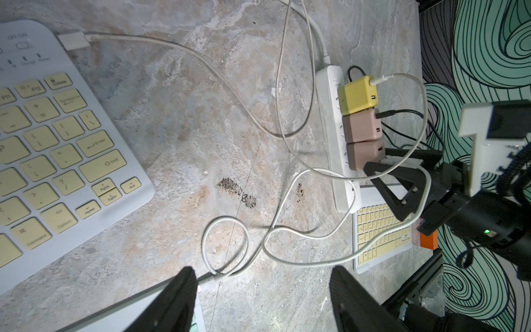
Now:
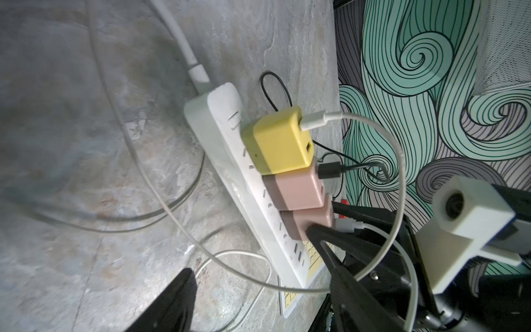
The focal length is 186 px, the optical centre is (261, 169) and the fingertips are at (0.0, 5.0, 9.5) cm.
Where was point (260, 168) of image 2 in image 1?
[343, 110]
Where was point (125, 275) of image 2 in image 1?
[266, 171]
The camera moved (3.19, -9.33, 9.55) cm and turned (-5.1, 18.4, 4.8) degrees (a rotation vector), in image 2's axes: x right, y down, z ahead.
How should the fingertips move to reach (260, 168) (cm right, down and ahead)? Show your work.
Same point in image 1: (343, 110)
Lens distortion: small, but non-square pixels can throw off triangulation
Depth ≈ 15.7 cm
Right of the camera = (x − centre x) × depth / focal length = (260 − 261) × 15.7 / 186 = -0.1 cm
Down from the camera = (y − centre y) × depth / focal length = (168 − 169) × 15.7 / 186 = -0.1 cm
From the fingertips = (right, down, depth) − fingertips = (-0.1, -0.1, 15.7) − (0.0, 5.0, 9.5) = (-0.1, -5.1, 6.2) cm
Between the fingers? no
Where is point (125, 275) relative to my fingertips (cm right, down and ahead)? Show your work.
Same point in image 1: (266, 171)
Lens distortion: small
With the camera's turn undone = (266, 171) rotated by (5.1, -18.4, -4.8) degrees = (204, 156)
Parallax in y = 156 − 275 = -119 px
Pixels from centre = 156 − 169 = -13 px
Depth = (focal length × move down − pixels from centre × move ahead) / parallax = (186 × (-9.33) − (-13) × 9.55) / (-119) = (-1735.38 − (-124.15)) / (-119) = -1611.23 / (-119) = 13.5 cm
Right of the camera ≈ -9.9 cm
Down from the camera ≈ 7.2 cm
From the fingertips = (right, down, depth) − fingertips = (-9.9, 7.2, 13.5) − (0.0, 5.0, 9.5) = (-9.9, 2.2, 4.0) cm
Between the fingers? no
